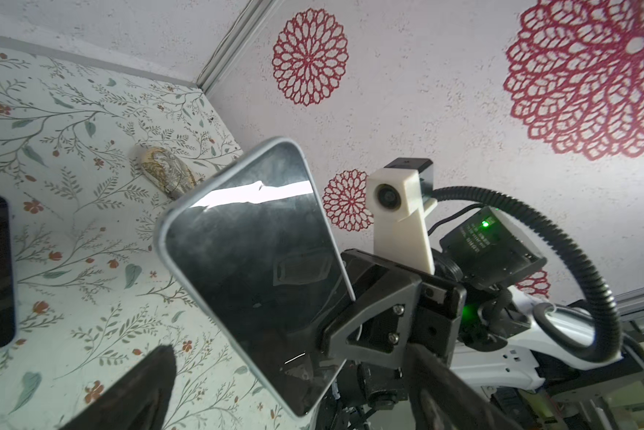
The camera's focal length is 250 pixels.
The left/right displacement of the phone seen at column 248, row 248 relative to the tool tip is 0.019 metres to the left.
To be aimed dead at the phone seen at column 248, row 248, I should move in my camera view up.
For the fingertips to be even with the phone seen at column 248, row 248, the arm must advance 0.023 metres.
